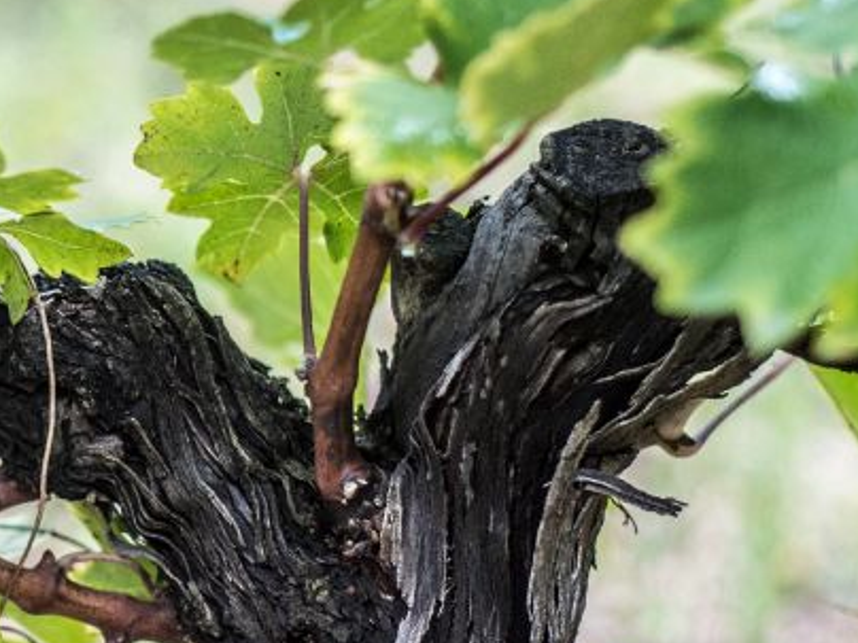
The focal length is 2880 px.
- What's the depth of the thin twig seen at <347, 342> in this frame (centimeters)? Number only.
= 45.1
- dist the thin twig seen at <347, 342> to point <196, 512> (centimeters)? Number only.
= 4.5
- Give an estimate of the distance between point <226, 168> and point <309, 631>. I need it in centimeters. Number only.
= 7.7
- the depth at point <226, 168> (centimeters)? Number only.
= 47.3
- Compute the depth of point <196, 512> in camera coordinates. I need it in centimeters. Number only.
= 47.8
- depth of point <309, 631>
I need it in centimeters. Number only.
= 47.2
